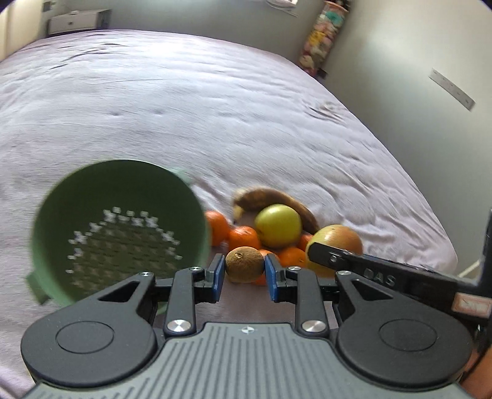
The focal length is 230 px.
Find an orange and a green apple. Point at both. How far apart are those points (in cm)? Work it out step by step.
Orange: pixel (216, 227), depth ≈ 29.4 cm
Green apple: pixel (278, 226), depth ≈ 31.9 cm
Difference across the image ≈ 8.3 cm
Depth difference = 31.9 - 29.4 = 2.5 cm
Distance = √(difference across the image² + depth difference²) = √(8.3² + 2.5²) = 8.7 cm
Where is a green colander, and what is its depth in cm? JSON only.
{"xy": [120, 233], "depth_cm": 27.4}
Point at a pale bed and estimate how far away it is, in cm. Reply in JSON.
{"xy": [184, 101], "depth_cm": 54.2}
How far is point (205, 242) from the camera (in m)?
0.230
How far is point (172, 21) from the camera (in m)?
1.514
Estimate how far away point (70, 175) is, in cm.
20.8
